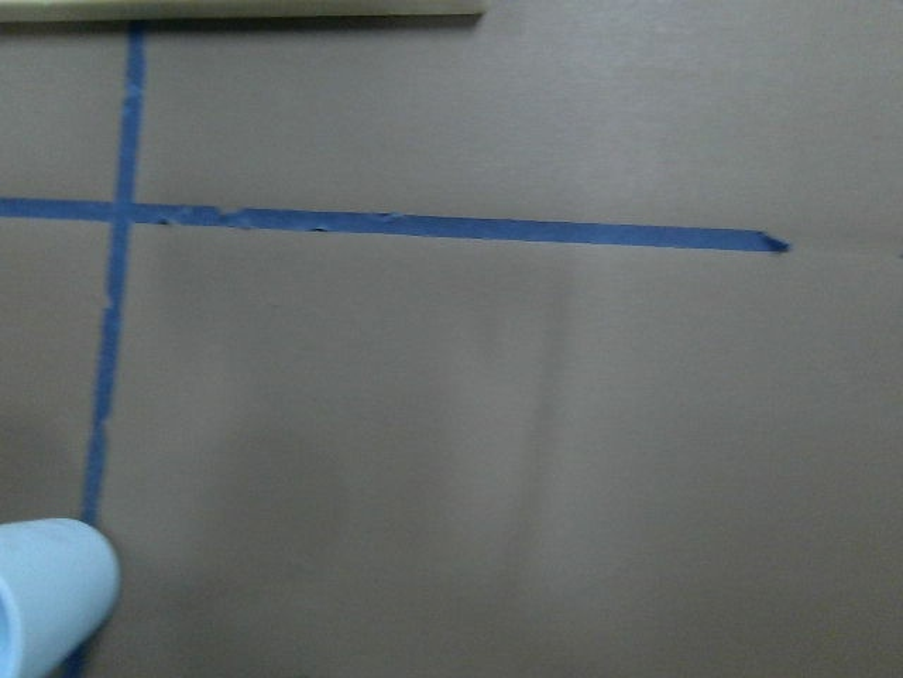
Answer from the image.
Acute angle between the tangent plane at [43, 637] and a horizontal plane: 82°
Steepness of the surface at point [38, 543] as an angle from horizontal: 81°
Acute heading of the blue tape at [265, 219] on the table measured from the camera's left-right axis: 3°
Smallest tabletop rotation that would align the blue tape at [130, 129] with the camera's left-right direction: 86°
